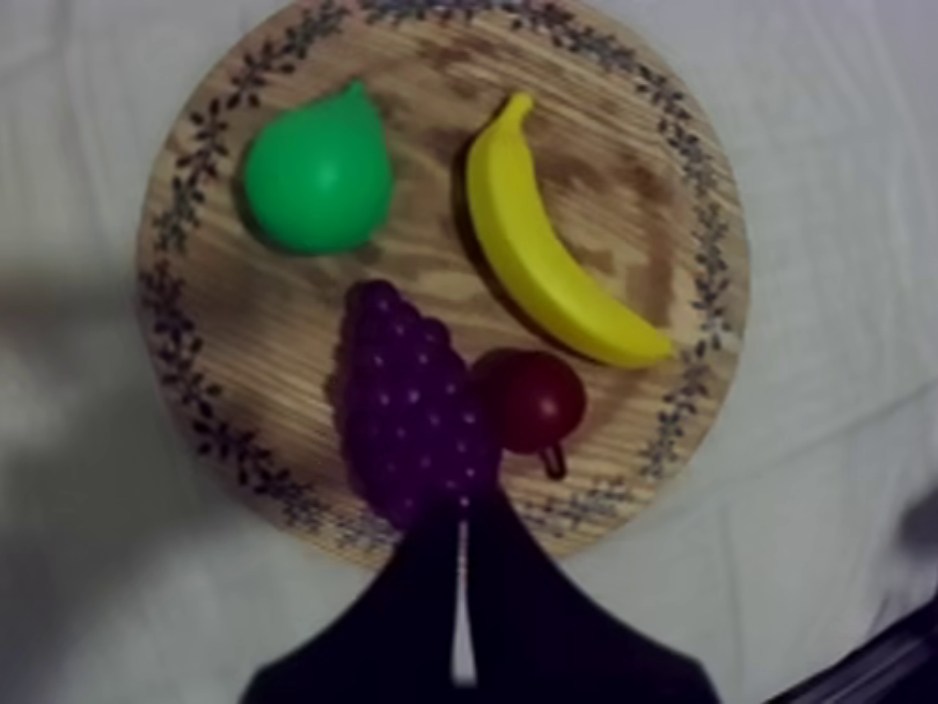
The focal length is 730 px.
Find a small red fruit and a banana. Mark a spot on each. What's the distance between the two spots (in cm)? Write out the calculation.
Small red fruit: pixel (532, 401), depth ~ 33.3 cm
Banana: pixel (551, 244), depth ~ 33.9 cm
Difference in the image plane ~ 7.5 cm
Depth difference = 33.9 - 33.3 = 0.6 cm
Straight-line distance = sqrt(difference in the image plane**2 + depth difference**2) = sqrt(7.5**2 + 0.6**2) = 7.5 cm
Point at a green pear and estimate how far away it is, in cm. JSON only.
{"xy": [315, 176], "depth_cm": 29.6}
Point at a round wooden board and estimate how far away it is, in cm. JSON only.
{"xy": [435, 77], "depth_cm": 36.1}
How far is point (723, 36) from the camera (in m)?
0.39
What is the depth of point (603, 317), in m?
0.34
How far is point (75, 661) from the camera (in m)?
0.34
